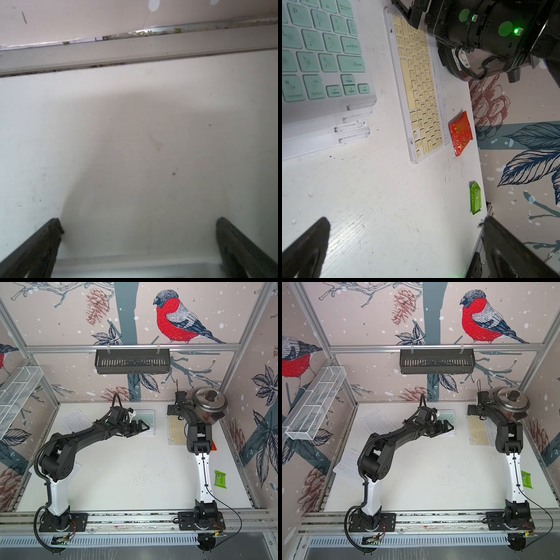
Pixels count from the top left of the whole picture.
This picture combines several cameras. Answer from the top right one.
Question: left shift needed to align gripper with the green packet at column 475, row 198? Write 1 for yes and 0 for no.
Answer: 0

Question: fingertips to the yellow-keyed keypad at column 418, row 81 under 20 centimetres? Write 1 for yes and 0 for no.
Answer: 0

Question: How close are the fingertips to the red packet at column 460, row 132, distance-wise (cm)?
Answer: 35.9 centimetres

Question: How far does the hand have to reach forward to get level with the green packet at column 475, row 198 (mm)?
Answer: 274 millimetres

